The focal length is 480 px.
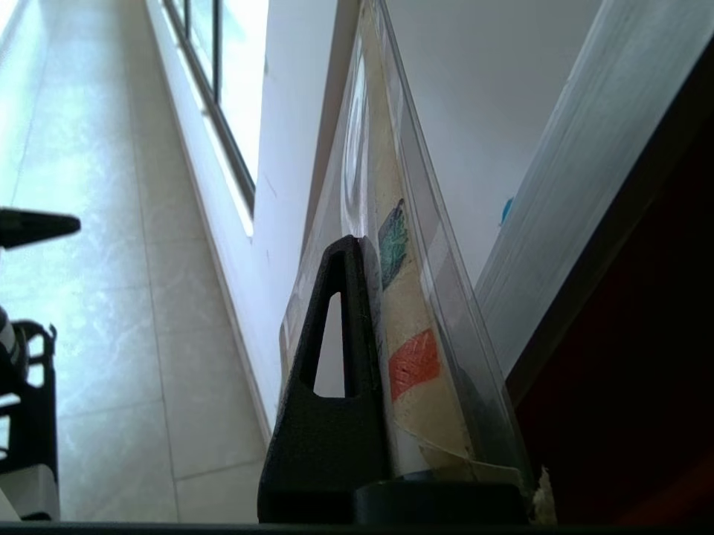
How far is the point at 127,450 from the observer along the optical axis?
1.438 metres

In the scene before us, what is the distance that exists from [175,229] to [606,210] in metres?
2.406

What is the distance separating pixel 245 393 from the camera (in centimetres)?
167.5

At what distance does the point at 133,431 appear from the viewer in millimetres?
1494

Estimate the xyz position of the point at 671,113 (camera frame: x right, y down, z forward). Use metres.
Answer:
(0.083, -0.041, 0.132)

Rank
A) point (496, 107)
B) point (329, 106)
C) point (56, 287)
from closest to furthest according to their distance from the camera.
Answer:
point (496, 107)
point (329, 106)
point (56, 287)

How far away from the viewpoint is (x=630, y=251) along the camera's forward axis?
0.162 metres

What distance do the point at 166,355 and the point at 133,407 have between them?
0.799 feet

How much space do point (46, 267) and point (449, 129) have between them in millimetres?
2077

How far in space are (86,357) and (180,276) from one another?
545 mm

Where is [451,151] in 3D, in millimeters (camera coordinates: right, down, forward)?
(109, -135, 570)

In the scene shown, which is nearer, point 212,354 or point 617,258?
point 617,258

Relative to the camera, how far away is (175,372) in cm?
169.7

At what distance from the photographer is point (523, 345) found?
0.187 m

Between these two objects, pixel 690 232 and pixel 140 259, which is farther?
pixel 140 259

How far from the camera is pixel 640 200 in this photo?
0.150m

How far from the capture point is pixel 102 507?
1298 mm

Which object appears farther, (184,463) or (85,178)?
(85,178)

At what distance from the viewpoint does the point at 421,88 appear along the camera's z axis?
0.609 metres

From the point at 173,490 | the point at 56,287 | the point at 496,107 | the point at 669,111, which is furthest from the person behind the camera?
the point at 56,287

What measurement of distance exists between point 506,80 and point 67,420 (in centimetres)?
159.8

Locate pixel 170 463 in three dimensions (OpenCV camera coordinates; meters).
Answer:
(-0.572, 0.602, 1.432)

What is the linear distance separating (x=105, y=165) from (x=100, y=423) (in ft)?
5.765
